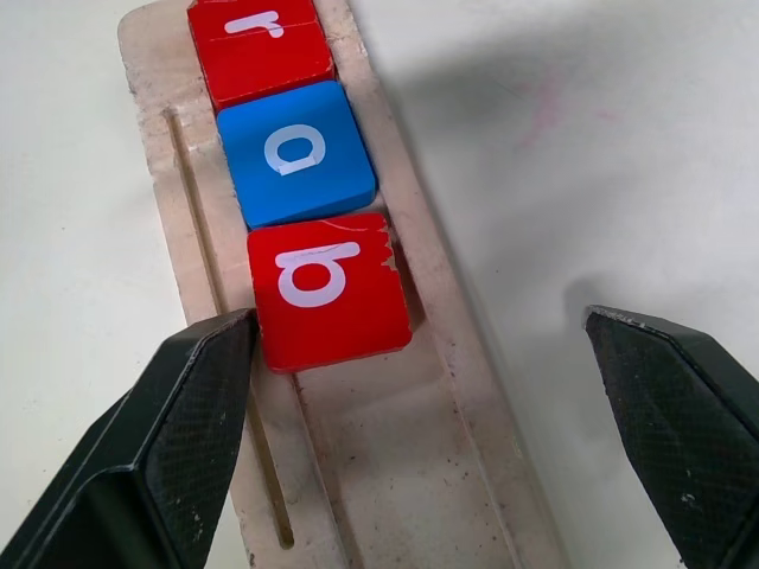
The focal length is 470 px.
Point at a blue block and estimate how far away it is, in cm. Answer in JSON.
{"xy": [293, 147], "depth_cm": 11.5}
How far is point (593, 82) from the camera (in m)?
0.144
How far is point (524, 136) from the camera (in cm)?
13.9
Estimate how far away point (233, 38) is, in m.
0.121
